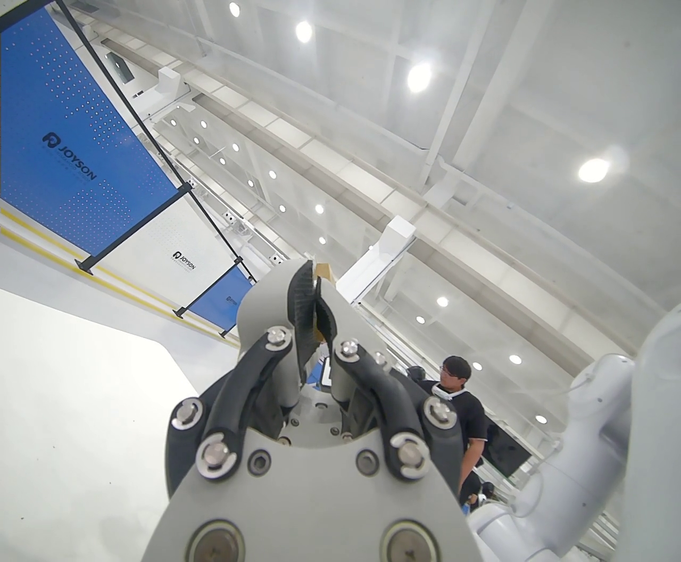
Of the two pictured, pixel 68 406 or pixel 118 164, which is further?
pixel 118 164

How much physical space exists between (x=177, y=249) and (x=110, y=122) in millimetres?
1316

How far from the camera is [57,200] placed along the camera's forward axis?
161.2 cm

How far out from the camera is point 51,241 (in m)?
1.741

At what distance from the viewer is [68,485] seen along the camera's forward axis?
0.219m

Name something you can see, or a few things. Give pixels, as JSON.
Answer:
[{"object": "lock", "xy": [322, 271]}]

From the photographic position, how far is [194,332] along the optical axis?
10.762 feet

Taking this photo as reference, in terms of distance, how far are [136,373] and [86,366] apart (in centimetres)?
11.4

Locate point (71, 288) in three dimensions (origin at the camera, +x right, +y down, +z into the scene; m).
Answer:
(-1.704, 0.028, 1.631)

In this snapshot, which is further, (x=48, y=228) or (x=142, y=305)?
(x=142, y=305)

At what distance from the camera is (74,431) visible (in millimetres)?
272

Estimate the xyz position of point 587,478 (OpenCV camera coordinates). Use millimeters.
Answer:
(315, 231, 264)

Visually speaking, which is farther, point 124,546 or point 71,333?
point 71,333

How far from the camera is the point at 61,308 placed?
1.391 metres

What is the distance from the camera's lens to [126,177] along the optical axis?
1.875 metres

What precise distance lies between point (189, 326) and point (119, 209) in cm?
178.7

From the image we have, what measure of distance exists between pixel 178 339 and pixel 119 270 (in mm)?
883

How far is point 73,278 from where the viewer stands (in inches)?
68.46
